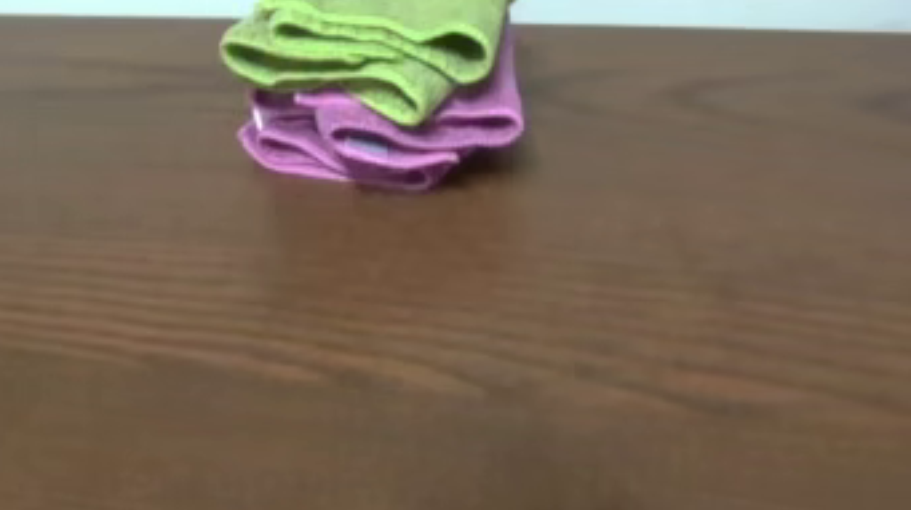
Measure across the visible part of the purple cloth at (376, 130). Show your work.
Actual size ≈ 13.7 cm
Edges: (258, 160), (520, 96)
Apparent size = √((520 − 258)² + (160 − 96)²) = 270 px
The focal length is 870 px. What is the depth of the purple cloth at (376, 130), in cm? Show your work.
Depth = focal length × actual size / apparent size = 870 × 13.7 / 270 = 44.1 cm
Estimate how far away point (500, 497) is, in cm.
28.9
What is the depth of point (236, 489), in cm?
29.7
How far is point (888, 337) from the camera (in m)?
0.340
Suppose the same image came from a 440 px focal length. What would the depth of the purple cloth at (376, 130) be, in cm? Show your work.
Depth = focal length × actual size / apparent size = 440 × 13.7 / 270 = 22.3 cm
